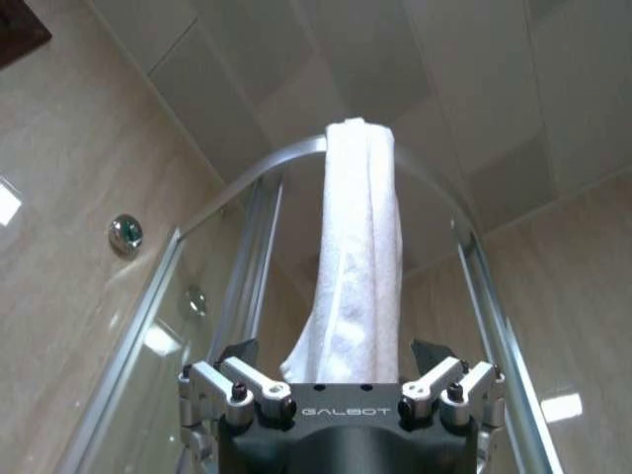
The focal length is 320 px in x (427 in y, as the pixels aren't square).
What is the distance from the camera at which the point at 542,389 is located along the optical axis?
3.418 ft

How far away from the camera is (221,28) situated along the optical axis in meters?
1.080

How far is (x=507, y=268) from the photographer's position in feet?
4.319

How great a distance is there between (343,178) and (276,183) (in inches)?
12.78

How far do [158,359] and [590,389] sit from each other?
127.0 centimetres

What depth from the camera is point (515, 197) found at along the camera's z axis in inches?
52.47

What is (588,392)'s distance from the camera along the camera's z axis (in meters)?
0.973

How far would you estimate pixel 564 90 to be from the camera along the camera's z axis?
110.7 cm

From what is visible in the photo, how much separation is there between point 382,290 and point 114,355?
70.7 centimetres

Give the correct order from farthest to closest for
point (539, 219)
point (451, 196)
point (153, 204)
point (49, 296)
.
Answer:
point (539, 219) → point (153, 204) → point (451, 196) → point (49, 296)

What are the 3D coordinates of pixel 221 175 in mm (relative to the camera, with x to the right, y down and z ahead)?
(-415, -216, 1373)

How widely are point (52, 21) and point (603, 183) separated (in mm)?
1955

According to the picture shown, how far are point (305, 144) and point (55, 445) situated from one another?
76.8 cm

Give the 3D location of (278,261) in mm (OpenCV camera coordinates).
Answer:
(-196, 66, 1575)

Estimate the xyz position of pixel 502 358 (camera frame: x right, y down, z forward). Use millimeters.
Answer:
(418, 199, 734)

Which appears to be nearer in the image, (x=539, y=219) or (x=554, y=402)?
(x=554, y=402)

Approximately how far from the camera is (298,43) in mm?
1087

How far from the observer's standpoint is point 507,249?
135.6cm

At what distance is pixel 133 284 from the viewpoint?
0.927 metres

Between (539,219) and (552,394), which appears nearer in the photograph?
(552,394)

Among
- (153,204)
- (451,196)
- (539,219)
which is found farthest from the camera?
(539,219)

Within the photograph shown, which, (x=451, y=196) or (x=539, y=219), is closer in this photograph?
(x=451, y=196)

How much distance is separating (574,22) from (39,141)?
1.559m
